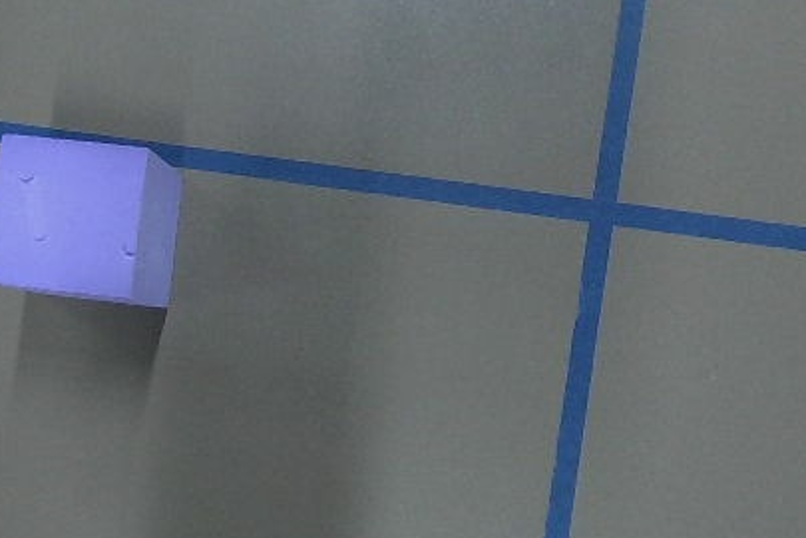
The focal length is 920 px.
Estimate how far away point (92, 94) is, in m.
0.425
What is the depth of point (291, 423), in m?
0.403
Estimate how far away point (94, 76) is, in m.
0.426
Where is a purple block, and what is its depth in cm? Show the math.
Position in the image: (82, 226)
Endpoints: (74, 296), (93, 144)
Span in the image = sqrt((93 - 74)^2 + (296 - 144)^2) = 153 px
True span ≈ 6.0 cm
Depth = focal length * true span / span in the image = 920 * 6.0 / 153 = 36.1 cm
